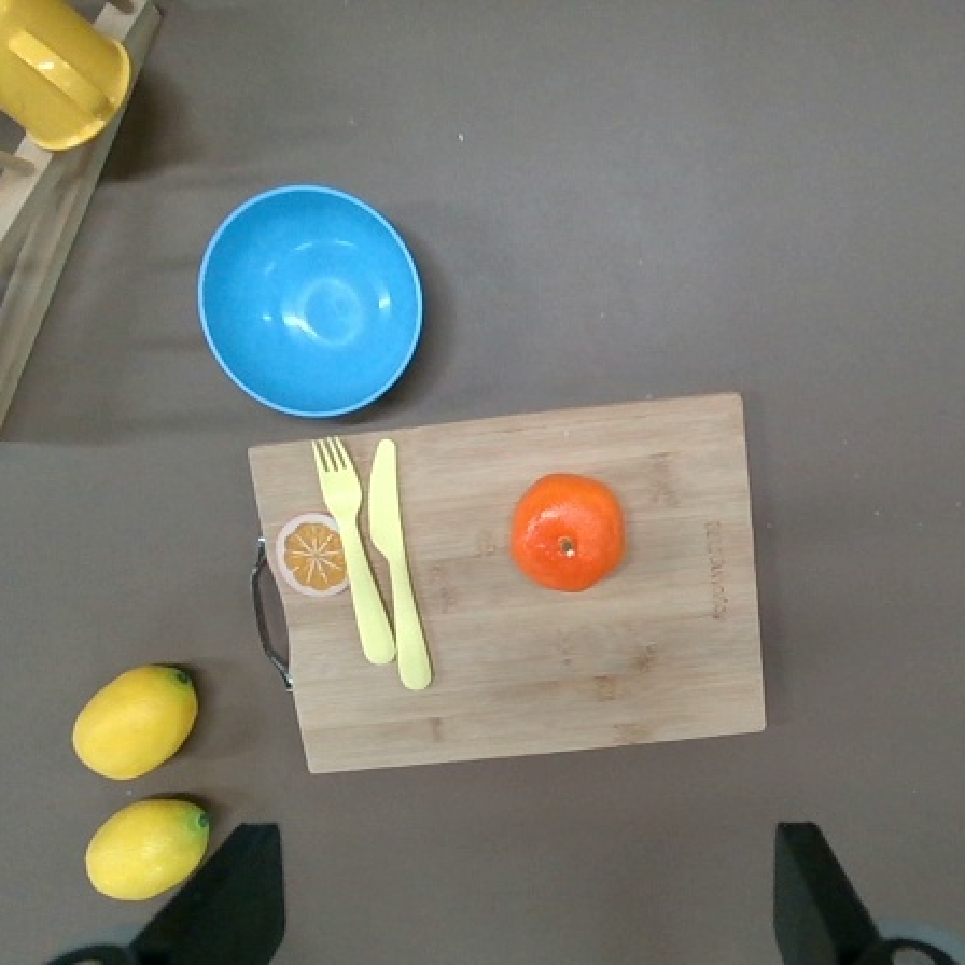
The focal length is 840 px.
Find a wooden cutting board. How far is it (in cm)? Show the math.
Location: (513, 690)
Endpoints: (285, 608), (754, 561)
Size in pixels = √((754 − 285)² + (608 − 561)²) = 471 px
Physical size ≈ 32.1 cm
Depth = focal length × physical size / size in pixels = 840 × 32.1 / 471 = 57.2 cm
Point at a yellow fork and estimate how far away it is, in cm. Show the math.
Location: (354, 548)
Endpoints: (327, 437), (387, 665)
Size in pixels = √((387 − 327)² + (665 − 437)²) = 236 px
Physical size ≈ 15.9 cm
Depth = focal length × physical size / size in pixels = 840 × 15.9 / 236 = 56.6 cm
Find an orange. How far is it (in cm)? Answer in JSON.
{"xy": [567, 535], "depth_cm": 50.3}
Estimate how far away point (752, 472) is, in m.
0.566
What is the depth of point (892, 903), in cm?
62.2
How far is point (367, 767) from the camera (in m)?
0.595
